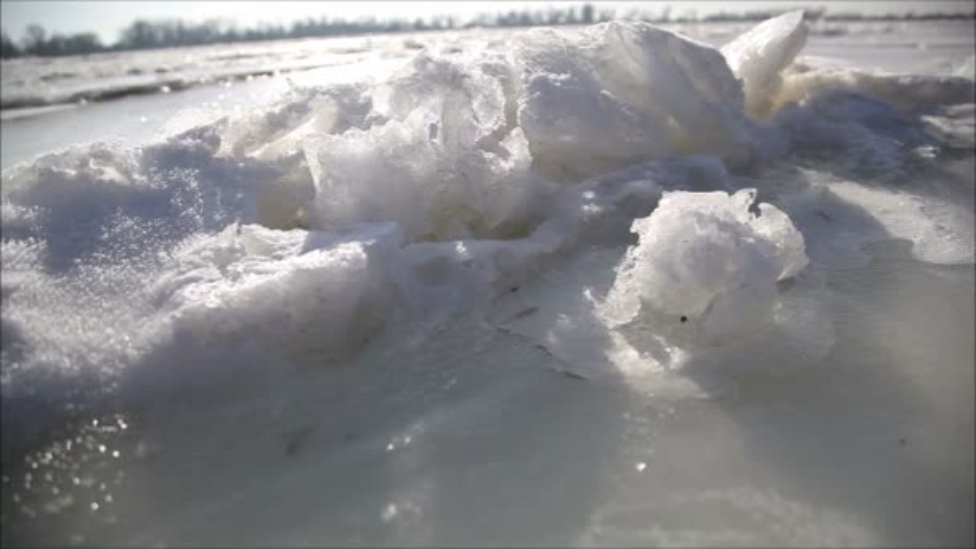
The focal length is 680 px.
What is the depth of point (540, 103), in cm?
102.5
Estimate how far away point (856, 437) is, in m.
0.556
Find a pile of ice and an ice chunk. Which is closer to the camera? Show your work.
Pile of ice: pixel (707, 264), depth ≈ 66.8 cm
Ice chunk: pixel (625, 100), depth ≈ 113.2 cm
Depths: 66.8 < 113.2
Answer: pile of ice
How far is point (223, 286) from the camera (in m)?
0.671
